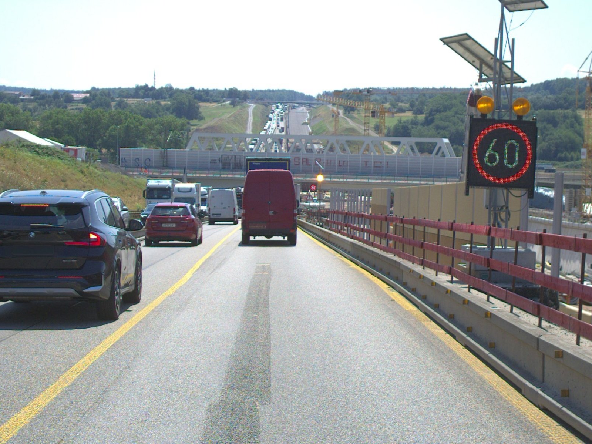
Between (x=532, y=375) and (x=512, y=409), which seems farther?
(x=532, y=375)

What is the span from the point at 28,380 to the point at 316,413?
2736 mm

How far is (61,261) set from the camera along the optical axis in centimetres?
1442

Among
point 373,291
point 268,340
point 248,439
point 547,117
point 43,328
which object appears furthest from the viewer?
point 547,117

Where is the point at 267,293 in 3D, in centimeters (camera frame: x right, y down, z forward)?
(-46, 116, 2046)

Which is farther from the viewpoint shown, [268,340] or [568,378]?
[268,340]

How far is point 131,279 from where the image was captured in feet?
53.0

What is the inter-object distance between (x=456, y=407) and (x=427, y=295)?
363 inches

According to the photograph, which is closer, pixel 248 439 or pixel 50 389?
pixel 248 439

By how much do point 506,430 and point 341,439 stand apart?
3.89ft

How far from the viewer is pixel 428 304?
1816 centimetres

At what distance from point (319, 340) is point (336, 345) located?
52cm

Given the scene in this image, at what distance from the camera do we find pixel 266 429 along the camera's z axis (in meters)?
8.32

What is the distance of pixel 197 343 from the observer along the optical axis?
13.3 m

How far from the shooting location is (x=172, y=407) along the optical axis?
9326 mm

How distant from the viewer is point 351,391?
1004 centimetres

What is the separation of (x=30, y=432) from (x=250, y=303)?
1016cm

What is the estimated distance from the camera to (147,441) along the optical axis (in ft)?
26.0

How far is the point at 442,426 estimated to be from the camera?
28.3 feet

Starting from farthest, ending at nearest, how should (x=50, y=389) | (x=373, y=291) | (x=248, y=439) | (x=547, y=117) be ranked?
(x=547, y=117), (x=373, y=291), (x=50, y=389), (x=248, y=439)

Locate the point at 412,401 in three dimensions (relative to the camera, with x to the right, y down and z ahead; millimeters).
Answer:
(893, 1363, 9705)

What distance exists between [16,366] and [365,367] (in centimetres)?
316

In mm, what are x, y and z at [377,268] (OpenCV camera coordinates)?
(1798, 1012, 28050)
